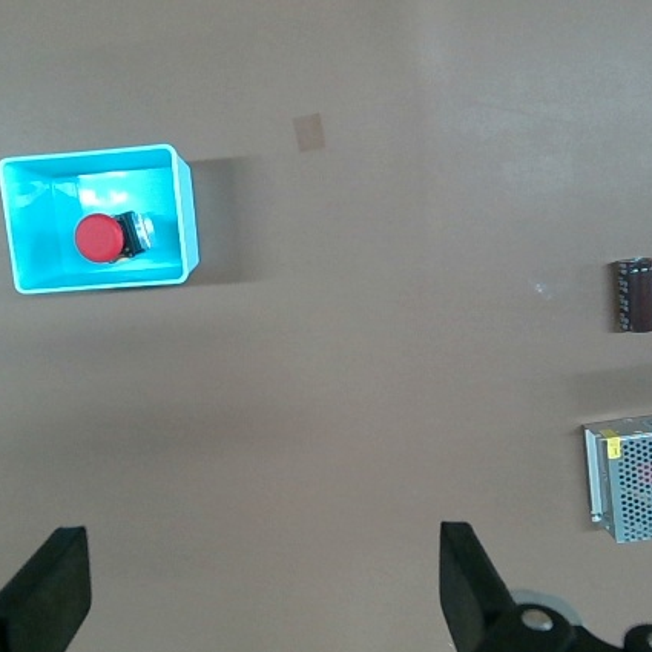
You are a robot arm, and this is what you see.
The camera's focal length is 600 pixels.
Query: If the left and right halves of the photo were swapped, would the part of the blue box at pixel x=49, y=190 end up in the right half?
Result: yes
Query: Is the blue box at pixel x=49, y=190's pixel x-coordinate greater than half the image width?
Result: no
